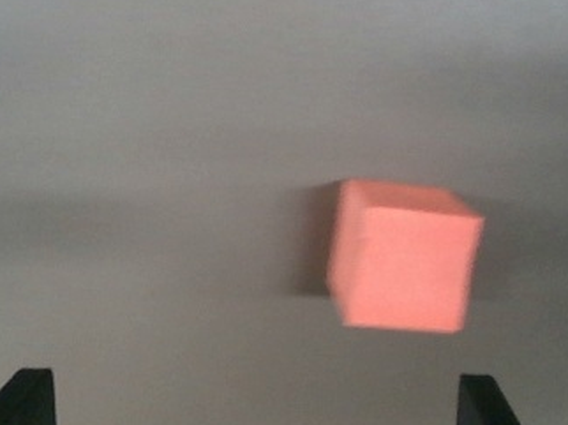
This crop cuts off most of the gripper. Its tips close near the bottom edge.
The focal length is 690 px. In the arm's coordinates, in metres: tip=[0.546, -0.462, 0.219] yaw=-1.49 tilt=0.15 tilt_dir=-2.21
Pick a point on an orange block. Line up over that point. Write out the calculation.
Orange block: at (406, 238)
Spot straight below the gripper: (236, 193)
Gap right in the picture ≈ 0.081 m
Gap up in the picture ≈ -0.014 m
Picture right, in the arm's axes = (cos(yaw), sin(yaw)) = (cos(-1.49), sin(-1.49)) = (0.081, -0.997)
Picture up, in the arm's axes = (-sin(yaw), cos(yaw)) = (0.997, 0.081)
Move = gap right · picture right + gap up · picture up = 0.081 · (0.081, -0.997) + (-0.014) · (0.997, 0.081) = (-0.007, -0.082) m
New position = tip + move = (0.546, -0.462) + (-0.007, -0.082) = (0.539, -0.544) m
Distance to move = √((-0.007)² + (-0.082)²) = 0.082 m
Lined up before the move (within 0.02 m)? 0.082 ≥ 0.02, so no
